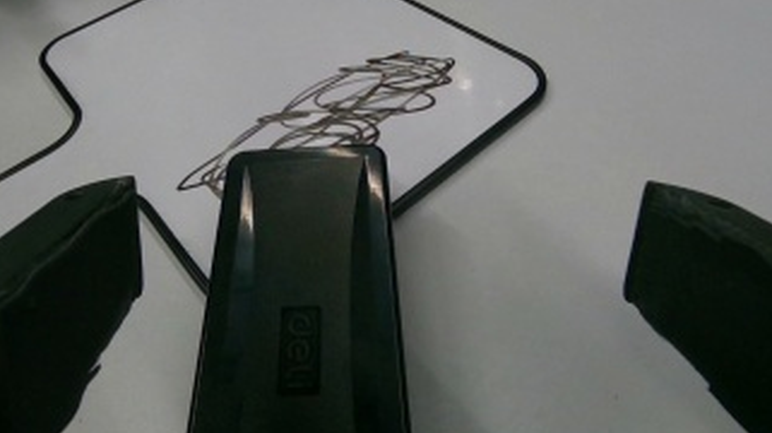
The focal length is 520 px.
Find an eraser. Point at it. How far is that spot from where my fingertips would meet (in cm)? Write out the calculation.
Where the fingertips would meet: at (369, 186), depth ≈ 11.2 cm
Eraser: at (301, 289), depth ≈ 13.3 cm
Forward = object depth - fingertip depth = 13.3 - 11.2 = 2.1 cm
Right of the fingertips ≈ -1.6 cm
Down from the fingertips ≈ 2.8 cm
Distance = sqrt(forward^2 + right^2 + down^2) = sqrt(2.1^2 + (-1.6)^2 + 2.8^2) = 3.8 cm
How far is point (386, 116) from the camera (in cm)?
21.2
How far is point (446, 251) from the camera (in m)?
0.171
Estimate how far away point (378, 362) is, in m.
0.120
